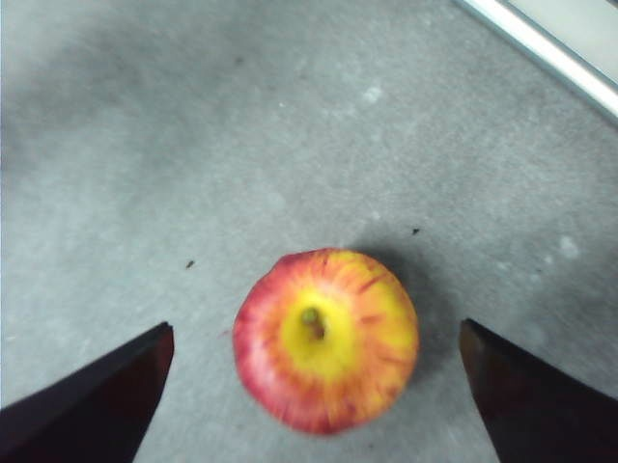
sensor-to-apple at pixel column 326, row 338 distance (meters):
0.154
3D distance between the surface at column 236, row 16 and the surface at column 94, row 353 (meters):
0.211
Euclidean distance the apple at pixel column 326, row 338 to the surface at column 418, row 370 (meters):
0.069
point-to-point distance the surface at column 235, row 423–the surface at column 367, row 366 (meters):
0.098
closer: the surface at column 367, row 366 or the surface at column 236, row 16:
surface at column 367, row 366
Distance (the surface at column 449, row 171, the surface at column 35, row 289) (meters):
0.241
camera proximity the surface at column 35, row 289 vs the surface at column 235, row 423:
surface at column 235, row 423
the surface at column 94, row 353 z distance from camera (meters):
0.237
